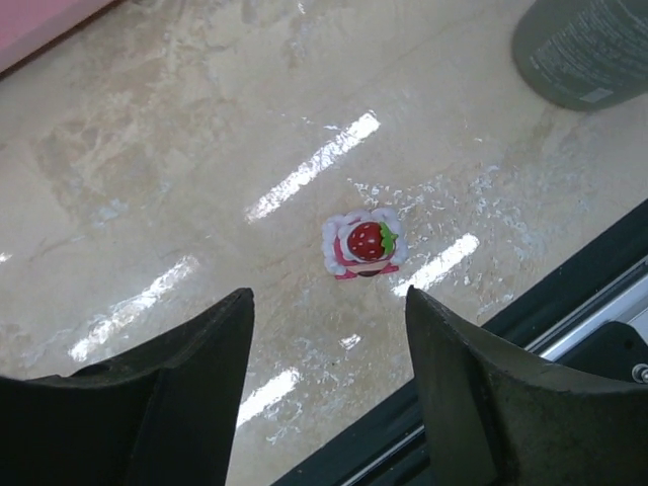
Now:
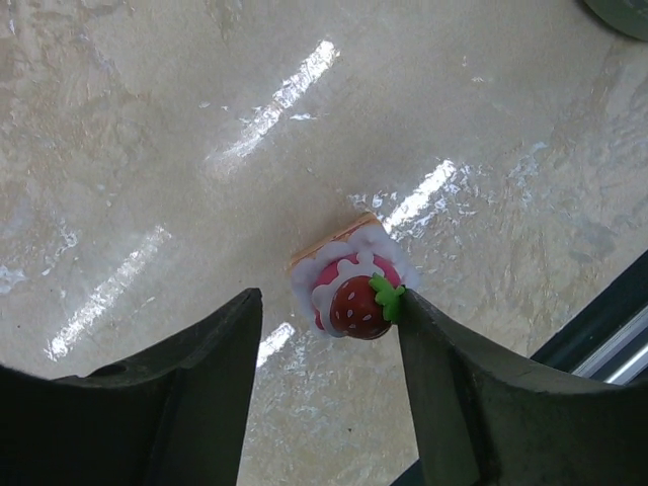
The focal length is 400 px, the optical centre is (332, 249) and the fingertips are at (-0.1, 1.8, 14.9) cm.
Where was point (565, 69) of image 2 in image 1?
[513, 119]
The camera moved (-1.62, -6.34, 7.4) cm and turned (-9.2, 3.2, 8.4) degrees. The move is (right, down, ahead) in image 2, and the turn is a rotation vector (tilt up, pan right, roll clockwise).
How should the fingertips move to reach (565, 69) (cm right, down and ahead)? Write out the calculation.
Match in image 1: (513, 119)
Lens distortion: small
Corrected for the turn = (513, 119) rotated by (9.2, -3.2, -8.4) degrees = (472, 22)
Disparity in x = 472 - 565 = -93 px
Pixels from centre = 472 - 332 = 140 px
Depth = (focal length * move right - pixels from centre * move ahead) / disparity = (400 * (-1.62) - 140 * 7.4) / (-93) = (-648 - 1036) / (-93) = -1684 / (-93) = 18.1 cm
Right of the camera: about 10.7 cm
Down from the camera: about -8.3 cm
From the fingertips = (right, down, depth) - fingertips = (10.7, -8.3, 18.1) - (-0.1, 1.8, 14.9) = (10.8, -10.1, 3.2) cm
Is that point where the fingertips would close? no
